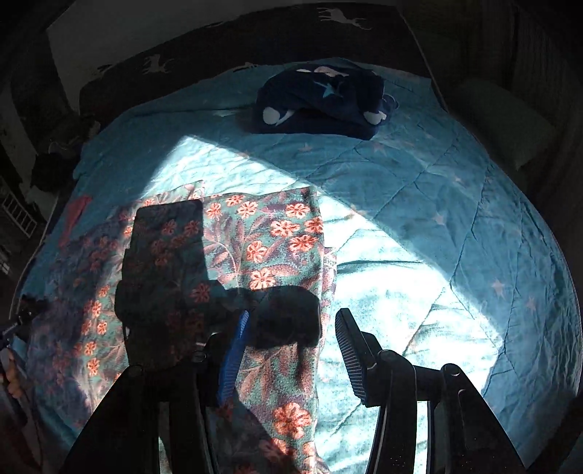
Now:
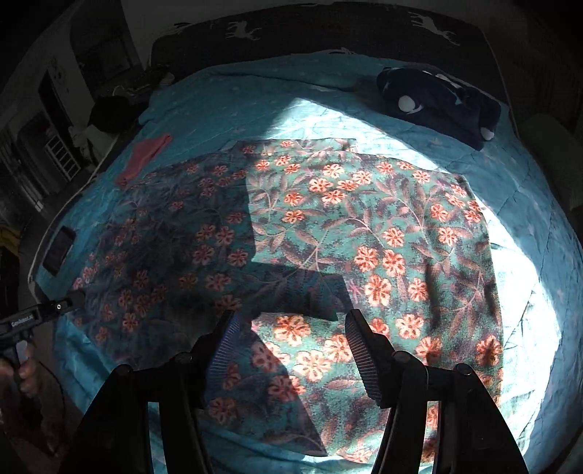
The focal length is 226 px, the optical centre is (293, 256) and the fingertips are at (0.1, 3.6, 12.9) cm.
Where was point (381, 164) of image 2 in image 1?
[211, 206]
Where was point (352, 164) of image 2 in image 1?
[185, 215]
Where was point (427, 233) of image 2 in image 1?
[241, 280]
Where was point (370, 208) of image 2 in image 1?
[187, 265]
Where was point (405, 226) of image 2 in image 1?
[215, 278]
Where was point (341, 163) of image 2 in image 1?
[176, 216]
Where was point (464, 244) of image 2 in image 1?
[284, 285]
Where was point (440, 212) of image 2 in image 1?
[257, 251]
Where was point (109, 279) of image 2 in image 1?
[46, 348]
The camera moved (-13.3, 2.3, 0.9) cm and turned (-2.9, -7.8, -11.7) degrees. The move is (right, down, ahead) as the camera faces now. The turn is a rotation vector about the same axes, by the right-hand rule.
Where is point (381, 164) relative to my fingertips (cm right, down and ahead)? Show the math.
Same point in image 1: (211, 206)
Lens distortion: too large to triangulate
Estimated depth ≈ 21.0 cm
Right of the camera ≈ 9.3 cm
Down from the camera ≈ -9.7 cm
Offset = (right, down, depth) − fingertips = (9.3, -9.7, 21.0) − (0.1, 3.6, 12.9) = (9.2, -13.3, 8.1) cm
Would closing now pinch that exact spot? no
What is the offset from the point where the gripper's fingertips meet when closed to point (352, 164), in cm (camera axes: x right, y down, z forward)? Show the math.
Same point in image 1: (185, 215)
Lens distortion: too large to triangulate
Estimated depth ≈ 21.8 cm
Right of the camera ≈ 6.2 cm
Down from the camera ≈ -9.7 cm
Offset = (right, down, depth) − fingertips = (6.2, -9.7, 21.8) − (0.1, 3.6, 12.9) = (6.1, -13.3, 8.9) cm
Would closing now pinch that exact spot? no
